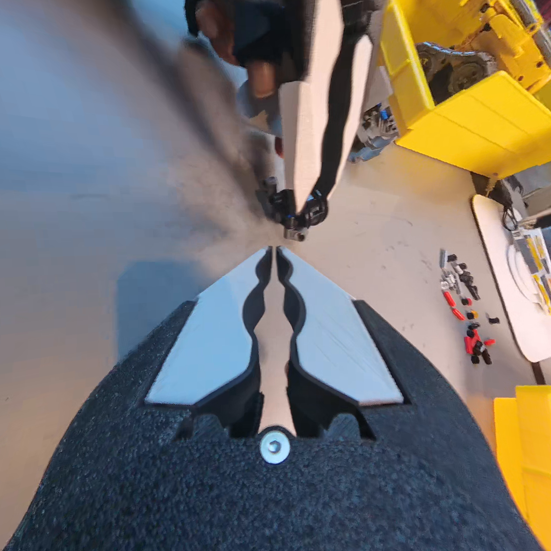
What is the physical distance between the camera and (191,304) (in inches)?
3.68

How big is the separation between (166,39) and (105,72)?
5.9cm

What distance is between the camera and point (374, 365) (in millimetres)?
72

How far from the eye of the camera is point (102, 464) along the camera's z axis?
2.07 inches

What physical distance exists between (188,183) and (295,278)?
10.3cm

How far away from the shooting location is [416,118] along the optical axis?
0.261 meters

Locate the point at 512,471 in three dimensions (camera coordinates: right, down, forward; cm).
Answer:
(19.6, 16.2, 21.8)

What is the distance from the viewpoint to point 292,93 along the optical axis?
124 millimetres

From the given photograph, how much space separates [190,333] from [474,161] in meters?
0.442

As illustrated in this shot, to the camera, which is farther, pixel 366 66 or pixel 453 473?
pixel 366 66

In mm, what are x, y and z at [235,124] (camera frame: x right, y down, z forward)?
(-30, -112, 197)

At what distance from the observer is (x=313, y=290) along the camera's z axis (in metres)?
0.101

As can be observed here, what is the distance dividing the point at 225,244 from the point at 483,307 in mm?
307

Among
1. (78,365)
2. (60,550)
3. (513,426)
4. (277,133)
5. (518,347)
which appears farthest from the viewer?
(518,347)

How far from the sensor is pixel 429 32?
36.7cm

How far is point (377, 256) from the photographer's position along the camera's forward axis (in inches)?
9.28

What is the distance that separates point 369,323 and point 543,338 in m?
0.420

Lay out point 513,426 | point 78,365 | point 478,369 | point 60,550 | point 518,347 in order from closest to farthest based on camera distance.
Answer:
point 60,550 → point 78,365 → point 513,426 → point 478,369 → point 518,347

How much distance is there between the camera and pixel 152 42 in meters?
0.180

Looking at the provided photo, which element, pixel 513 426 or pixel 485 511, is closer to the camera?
pixel 485 511

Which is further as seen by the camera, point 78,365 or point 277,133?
point 277,133

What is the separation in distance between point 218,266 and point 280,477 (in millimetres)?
125

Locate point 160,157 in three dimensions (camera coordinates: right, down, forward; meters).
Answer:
(-0.070, -0.071, 0.161)
